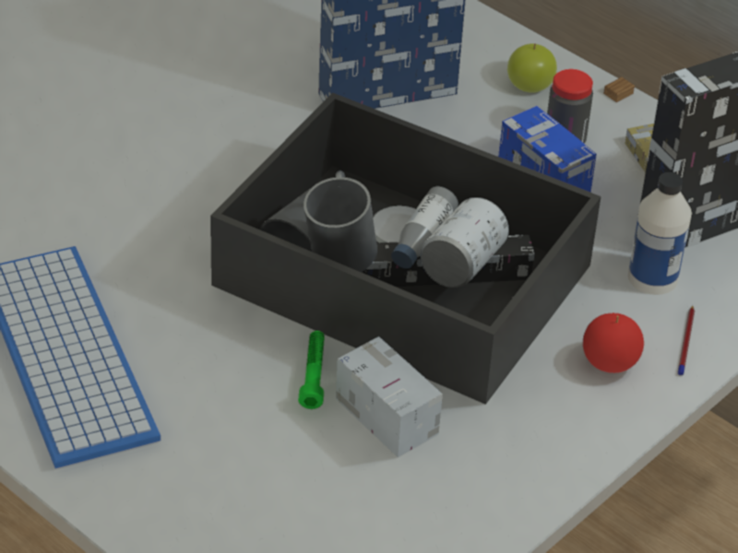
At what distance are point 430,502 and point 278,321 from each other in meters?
0.351

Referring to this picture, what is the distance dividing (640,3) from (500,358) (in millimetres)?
805

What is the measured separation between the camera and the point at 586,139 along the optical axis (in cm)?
289.2

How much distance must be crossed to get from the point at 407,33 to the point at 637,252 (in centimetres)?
47.7

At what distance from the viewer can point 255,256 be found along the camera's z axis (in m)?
2.573

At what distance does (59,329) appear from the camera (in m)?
2.560

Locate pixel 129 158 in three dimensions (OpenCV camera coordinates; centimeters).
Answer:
(-33.0, -16.4, 283.5)

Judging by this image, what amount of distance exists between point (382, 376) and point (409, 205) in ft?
1.320

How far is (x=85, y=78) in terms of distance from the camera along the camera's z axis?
9.719ft

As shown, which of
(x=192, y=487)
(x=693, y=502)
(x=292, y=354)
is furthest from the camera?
(x=693, y=502)

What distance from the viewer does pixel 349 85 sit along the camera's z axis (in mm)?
2893

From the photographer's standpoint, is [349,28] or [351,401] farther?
[349,28]

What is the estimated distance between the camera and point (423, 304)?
2.468 meters

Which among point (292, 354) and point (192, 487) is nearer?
point (192, 487)

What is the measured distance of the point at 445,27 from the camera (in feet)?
9.446

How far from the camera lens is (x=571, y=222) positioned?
266.9 centimetres

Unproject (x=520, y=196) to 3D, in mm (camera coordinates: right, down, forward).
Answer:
(199, -104, 2688)
